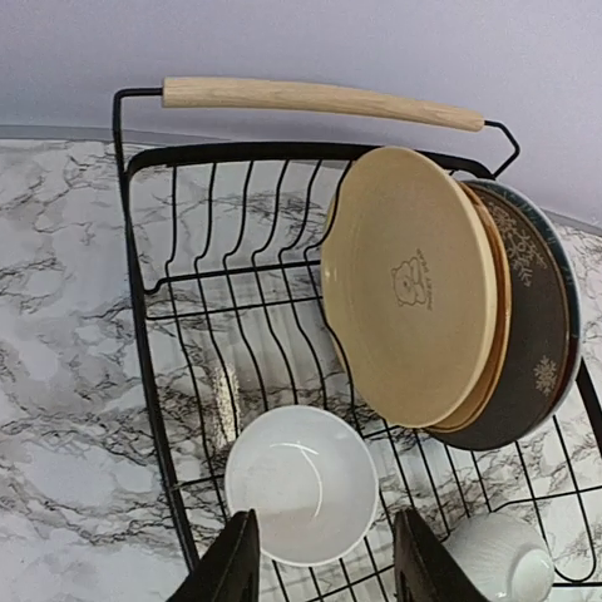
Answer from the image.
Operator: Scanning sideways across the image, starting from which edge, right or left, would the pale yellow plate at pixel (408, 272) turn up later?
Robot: left
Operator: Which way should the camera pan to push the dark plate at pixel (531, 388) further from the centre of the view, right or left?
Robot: left
